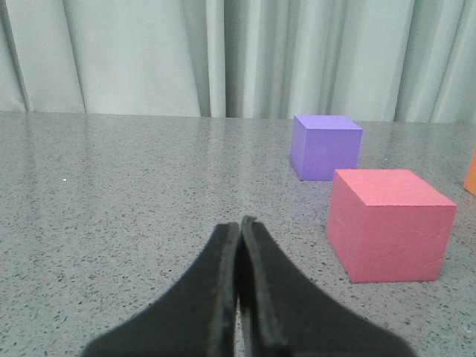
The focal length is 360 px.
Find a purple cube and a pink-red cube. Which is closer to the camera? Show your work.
Purple cube: at (326, 140), depth ≈ 38.7 cm
Pink-red cube: at (390, 222), depth ≈ 23.2 cm
Compare the depths: 23.2 < 38.7
Closer to the camera: pink-red cube
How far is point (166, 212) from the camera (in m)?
0.326
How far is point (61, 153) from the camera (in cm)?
45.0
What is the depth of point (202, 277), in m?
0.082
